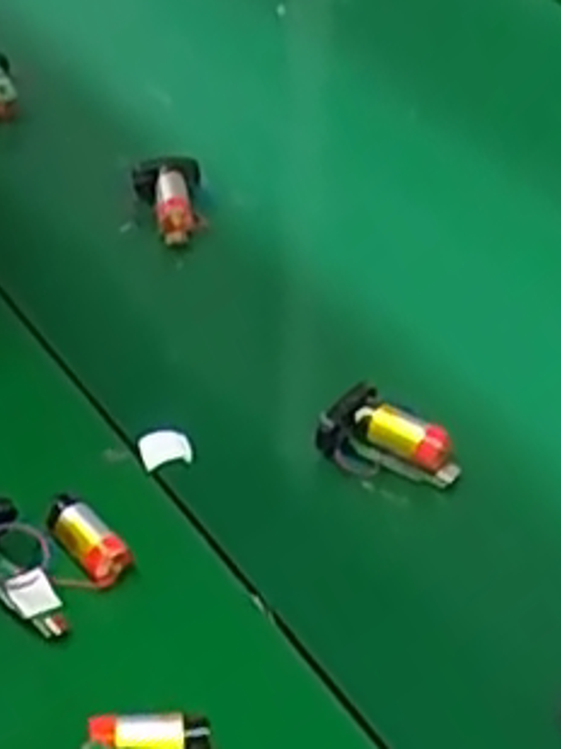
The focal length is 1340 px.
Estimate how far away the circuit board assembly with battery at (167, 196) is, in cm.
64.6
